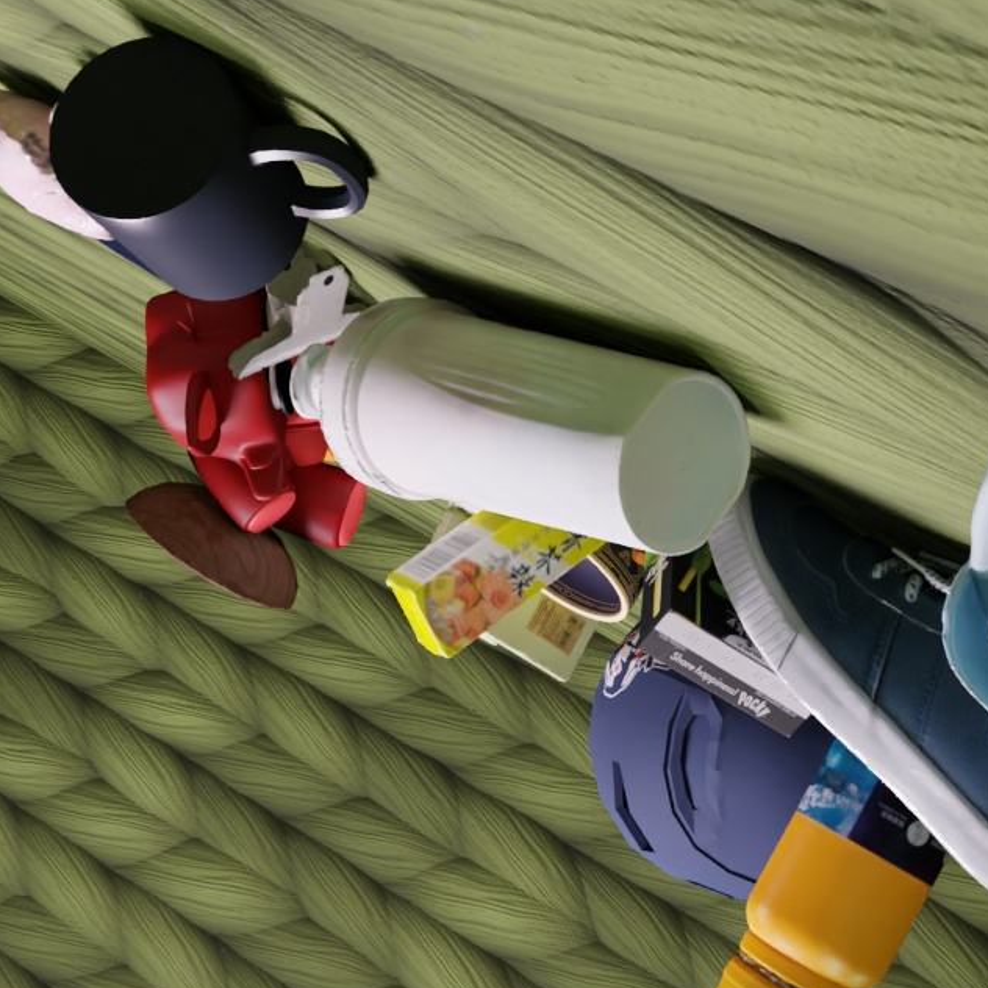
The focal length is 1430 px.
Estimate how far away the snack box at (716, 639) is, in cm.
68.2
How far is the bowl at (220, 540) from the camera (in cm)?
86.6
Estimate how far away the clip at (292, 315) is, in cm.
75.1
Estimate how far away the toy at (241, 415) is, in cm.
82.5
